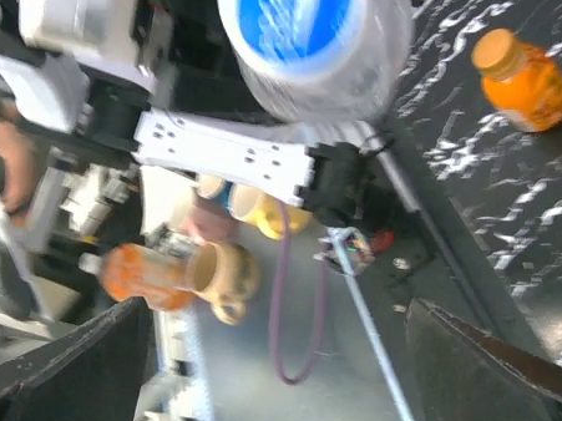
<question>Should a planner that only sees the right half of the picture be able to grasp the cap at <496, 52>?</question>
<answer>yes</answer>
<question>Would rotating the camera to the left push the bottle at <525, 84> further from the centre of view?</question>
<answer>yes</answer>
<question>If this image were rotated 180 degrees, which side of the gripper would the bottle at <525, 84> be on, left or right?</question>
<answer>left</answer>
